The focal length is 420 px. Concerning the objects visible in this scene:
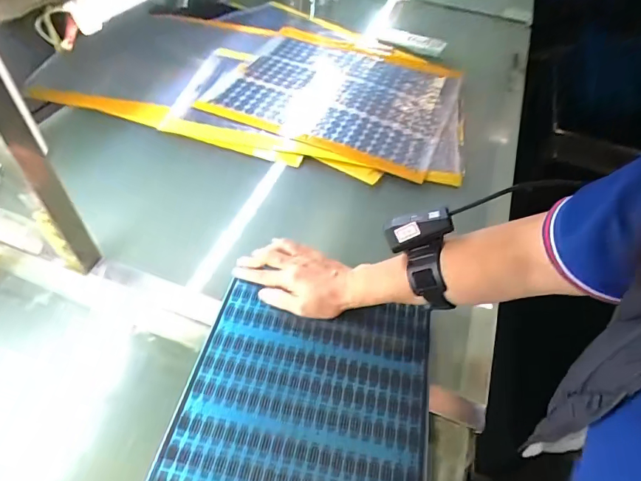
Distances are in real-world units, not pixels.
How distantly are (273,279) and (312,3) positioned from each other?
3.748 feet

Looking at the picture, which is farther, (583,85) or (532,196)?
(532,196)

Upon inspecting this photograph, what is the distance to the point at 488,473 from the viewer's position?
0.769m

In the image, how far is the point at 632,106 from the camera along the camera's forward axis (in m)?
1.183

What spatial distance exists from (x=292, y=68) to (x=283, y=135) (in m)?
0.252

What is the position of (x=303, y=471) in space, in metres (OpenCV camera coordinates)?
(-0.016, 0.222, 0.399)

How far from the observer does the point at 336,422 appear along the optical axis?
16.96 inches

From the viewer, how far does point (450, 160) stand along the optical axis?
2.426ft

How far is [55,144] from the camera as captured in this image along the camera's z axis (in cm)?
74.8

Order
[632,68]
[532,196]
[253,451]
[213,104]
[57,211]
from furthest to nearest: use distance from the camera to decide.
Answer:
[532,196] > [632,68] > [213,104] > [57,211] > [253,451]

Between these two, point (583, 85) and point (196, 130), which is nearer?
point (196, 130)

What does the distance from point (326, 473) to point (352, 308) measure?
0.176m

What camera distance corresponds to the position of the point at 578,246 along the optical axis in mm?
318

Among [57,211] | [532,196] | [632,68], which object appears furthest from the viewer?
[532,196]

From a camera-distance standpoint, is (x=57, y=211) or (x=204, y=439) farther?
(x=57, y=211)

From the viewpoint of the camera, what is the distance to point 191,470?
39.4 centimetres

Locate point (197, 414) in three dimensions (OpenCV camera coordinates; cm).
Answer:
(-12.6, 17.8, 42.6)

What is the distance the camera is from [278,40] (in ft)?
3.354

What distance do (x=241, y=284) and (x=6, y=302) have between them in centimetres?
28.4

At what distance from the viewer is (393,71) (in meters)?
0.929

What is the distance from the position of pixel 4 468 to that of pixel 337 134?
631 millimetres

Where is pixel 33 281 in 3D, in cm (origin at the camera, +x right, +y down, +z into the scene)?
(-35.9, 5.1, 52.1)

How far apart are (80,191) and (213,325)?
44.6 centimetres
